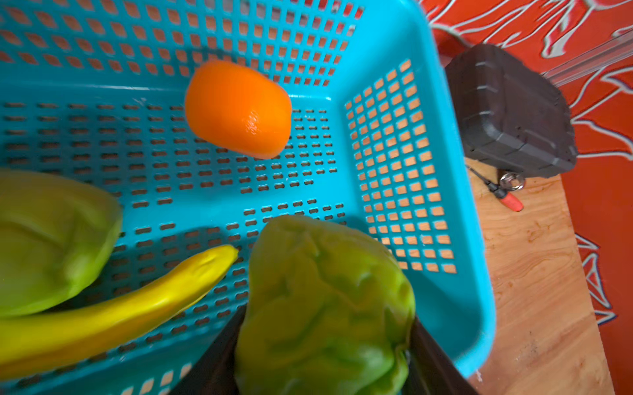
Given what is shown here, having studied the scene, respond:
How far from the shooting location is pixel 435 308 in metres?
0.175

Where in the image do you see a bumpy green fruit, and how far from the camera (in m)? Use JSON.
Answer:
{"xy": [325, 300], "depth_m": 0.070}

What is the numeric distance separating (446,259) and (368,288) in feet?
0.425

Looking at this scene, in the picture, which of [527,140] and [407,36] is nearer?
[407,36]

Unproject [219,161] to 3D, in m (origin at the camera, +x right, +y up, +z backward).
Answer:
(-0.090, 0.023, -0.195)

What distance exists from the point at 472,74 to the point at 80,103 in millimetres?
396

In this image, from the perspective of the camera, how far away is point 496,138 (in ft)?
0.904

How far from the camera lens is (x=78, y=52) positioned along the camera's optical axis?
0.469ft

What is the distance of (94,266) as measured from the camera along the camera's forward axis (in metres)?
0.126

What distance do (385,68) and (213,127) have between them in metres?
0.153

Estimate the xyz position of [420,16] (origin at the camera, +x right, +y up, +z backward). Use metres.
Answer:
(0.077, 0.127, -0.174)

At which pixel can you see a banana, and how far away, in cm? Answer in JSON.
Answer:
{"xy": [120, 308], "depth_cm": 12.9}

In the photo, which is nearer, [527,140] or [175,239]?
[175,239]

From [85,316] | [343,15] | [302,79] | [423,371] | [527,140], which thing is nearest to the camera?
[423,371]

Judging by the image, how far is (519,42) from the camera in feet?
1.292

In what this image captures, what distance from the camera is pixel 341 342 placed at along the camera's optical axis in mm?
65

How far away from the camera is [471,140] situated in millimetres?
290

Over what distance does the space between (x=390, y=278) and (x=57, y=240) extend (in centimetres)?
15.5

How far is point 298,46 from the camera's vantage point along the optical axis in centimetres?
18.3
